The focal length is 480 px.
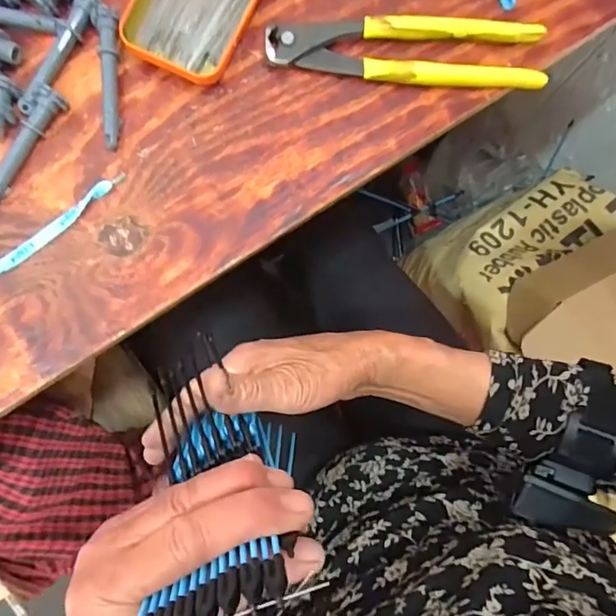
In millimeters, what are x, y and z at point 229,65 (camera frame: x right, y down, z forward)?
(-58, -179, 358)

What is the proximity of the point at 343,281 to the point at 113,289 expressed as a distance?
1.016ft

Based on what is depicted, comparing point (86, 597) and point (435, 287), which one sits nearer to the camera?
point (86, 597)

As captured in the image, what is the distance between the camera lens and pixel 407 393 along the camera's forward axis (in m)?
0.339

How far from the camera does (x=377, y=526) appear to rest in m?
0.343

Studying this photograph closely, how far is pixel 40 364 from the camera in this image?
32.6 centimetres

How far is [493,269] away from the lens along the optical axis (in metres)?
0.739

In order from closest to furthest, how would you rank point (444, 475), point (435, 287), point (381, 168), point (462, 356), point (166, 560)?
point (166, 560), point (462, 356), point (381, 168), point (444, 475), point (435, 287)

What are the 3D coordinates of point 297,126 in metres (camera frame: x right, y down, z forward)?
(-0.008, -0.133, 0.357)

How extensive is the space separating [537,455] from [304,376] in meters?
0.169

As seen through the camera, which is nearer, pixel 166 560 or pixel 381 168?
pixel 166 560

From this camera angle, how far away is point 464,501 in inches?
14.17

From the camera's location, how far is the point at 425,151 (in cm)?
110.3

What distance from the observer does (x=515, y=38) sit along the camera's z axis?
0.368 m

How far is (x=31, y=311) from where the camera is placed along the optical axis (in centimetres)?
33.0

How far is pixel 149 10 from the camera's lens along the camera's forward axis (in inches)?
13.81

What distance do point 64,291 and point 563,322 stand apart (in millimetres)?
568

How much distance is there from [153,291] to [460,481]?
294mm

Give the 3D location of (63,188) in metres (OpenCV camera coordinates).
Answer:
(-0.173, -0.085, 0.341)

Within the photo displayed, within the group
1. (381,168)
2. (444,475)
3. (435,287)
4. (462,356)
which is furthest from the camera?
(435,287)

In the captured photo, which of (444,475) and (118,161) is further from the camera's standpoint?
(444,475)

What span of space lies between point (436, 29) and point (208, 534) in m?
0.363

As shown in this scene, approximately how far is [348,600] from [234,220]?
255 mm
